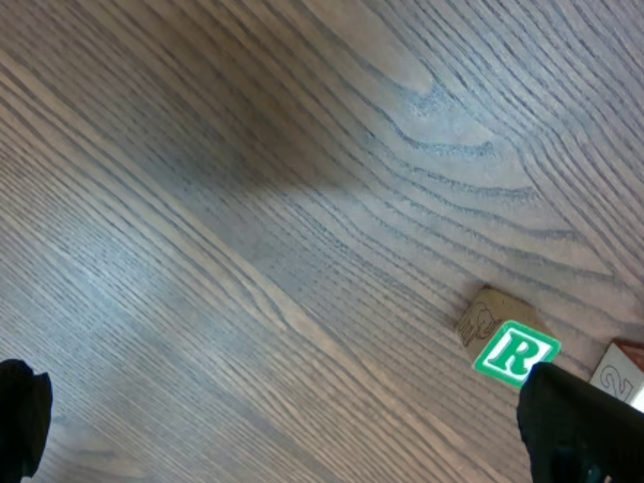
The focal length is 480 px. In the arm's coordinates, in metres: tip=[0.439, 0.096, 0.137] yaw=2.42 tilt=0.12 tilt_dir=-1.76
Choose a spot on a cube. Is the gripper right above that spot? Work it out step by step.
Cube: pixel (640, 374)
Where the gripper would land: (285, 189)
Offset right in the picture ≈ 0.171 m
Offset up in the picture ≈ -0.079 m
Picture right, in the arm's axes = (cos(yaw), sin(yaw)) = (cos(2.42), sin(2.42)) = (-0.751, 0.661)
Picture up, in the arm's axes = (-sin(yaw), cos(yaw)) = (-0.661, -0.751)
Move = offset right × picture right + offset up × picture up = 0.171 × (-0.751, 0.661) + (-0.079) × (-0.661, -0.751) = (-0.076, 0.172) m
Target = tip + move = (0.439, 0.096) + (-0.076, 0.172) = (0.363, 0.268) m
Length of the move = √((-0.076)² + 0.172²) = 0.188 m
Lined up (within 0.02 m)? 0.188 ≥ 0.02, so no
